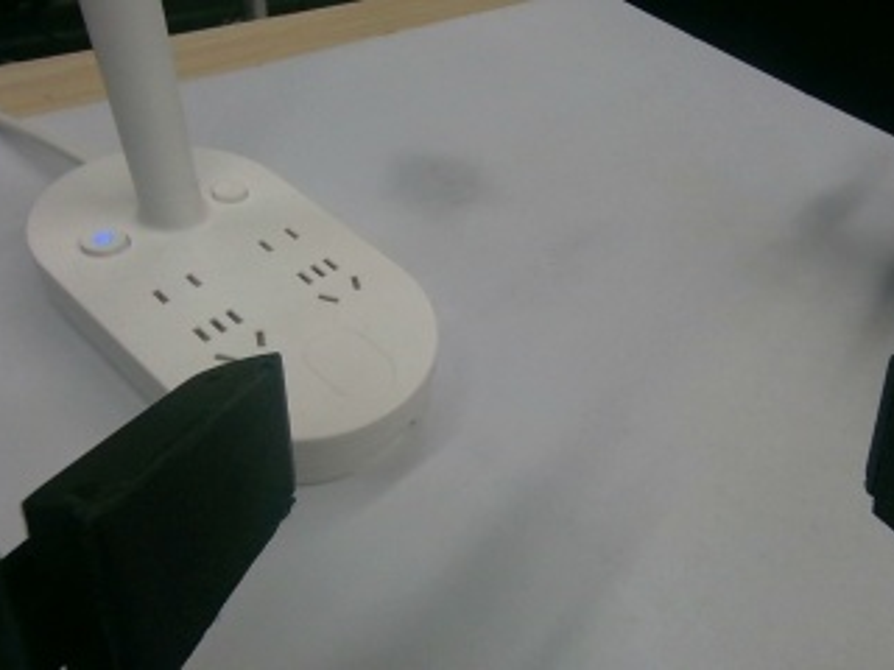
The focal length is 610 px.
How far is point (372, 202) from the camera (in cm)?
32.5
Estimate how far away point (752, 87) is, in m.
0.54
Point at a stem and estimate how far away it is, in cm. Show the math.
Location: (143, 107)
Endpoints: (115, 119), (179, 100)
Size in pixels = √((179 - 115)² + (119 - 100)²) = 67 px
Actual size ≈ 2.3 cm
Depth = focal length · actual size / size in pixels = 610 · 2.3 / 67 = 20.9 cm
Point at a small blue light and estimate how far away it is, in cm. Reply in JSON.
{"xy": [101, 241], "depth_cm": 22.5}
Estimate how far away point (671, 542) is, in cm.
23.1
